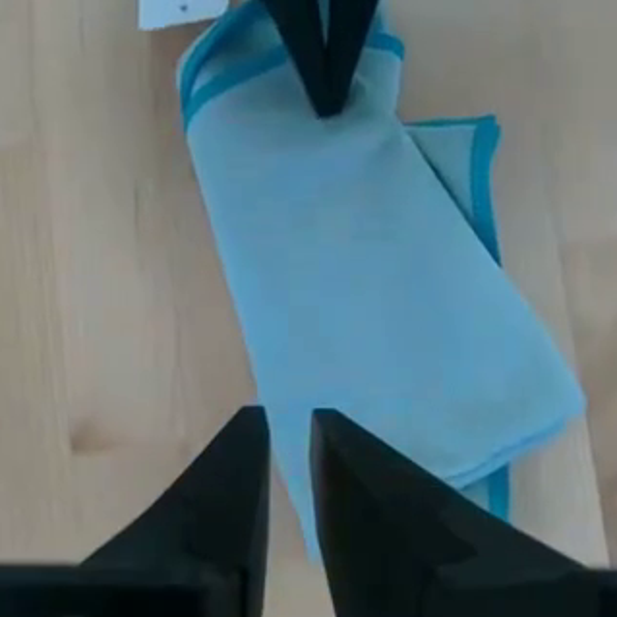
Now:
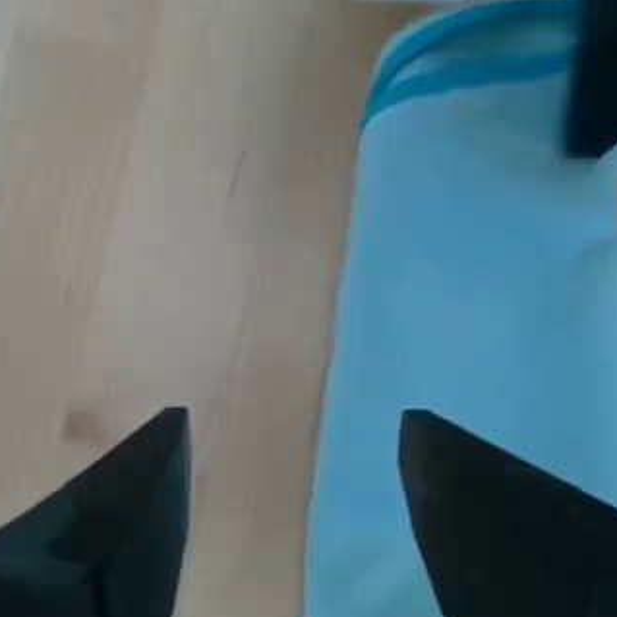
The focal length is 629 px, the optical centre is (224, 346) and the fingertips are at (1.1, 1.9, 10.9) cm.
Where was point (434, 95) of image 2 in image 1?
[221, 95]
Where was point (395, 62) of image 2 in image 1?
[188, 78]
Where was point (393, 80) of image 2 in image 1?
[192, 91]
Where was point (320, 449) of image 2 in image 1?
[260, 391]
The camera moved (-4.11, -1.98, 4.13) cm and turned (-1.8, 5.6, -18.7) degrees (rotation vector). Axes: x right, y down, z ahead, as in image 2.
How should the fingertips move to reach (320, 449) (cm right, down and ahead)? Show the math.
Match in image 1: (260, 391)
Lens distortion: small
Without the rotation = (260, 391) rotated by (1.8, -5.6, 18.7) degrees = (186, 371)
Shift in x = 186 - 320 = -134 px
Pixels from centre = 186 - 224 = -38 px
Depth = (focal length × move right - pixels from centre × move ahead) / shift = (629 × (-4.11) - (-38) × 4.13) / (-134) = (-2585.19 - (-156.94)) / (-134) = -2428.25 / (-134) = 18.1 cm
Right of the camera = (x - centre x) × depth / focal length = (320 - 224) × 18.1 / 629 = 2.8 cm
Down from the camera = (y - centre y) × depth / focal length = (449 - 346) × 18.1 / 629 = 3.0 cm
Offset = (right, down, depth) - fingertips = (2.8, 3.0, 18.1) - (1.1, 1.9, 10.9) = (1.7, 1.1, 7.2) cm
Between the fingers? no
